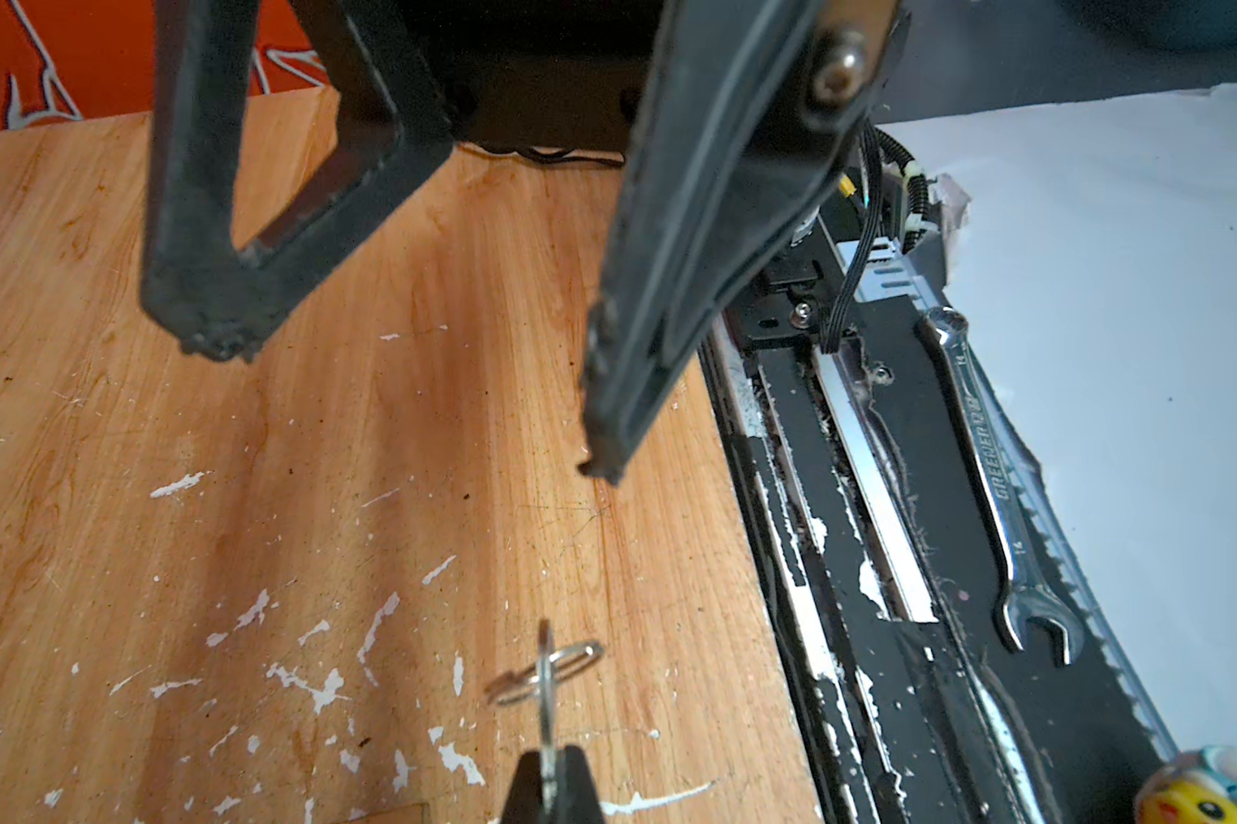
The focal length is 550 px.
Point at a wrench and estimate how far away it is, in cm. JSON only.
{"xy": [1029, 602], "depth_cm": 22.9}
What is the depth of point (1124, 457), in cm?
26.1
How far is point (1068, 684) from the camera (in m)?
0.22
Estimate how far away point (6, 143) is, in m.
0.48
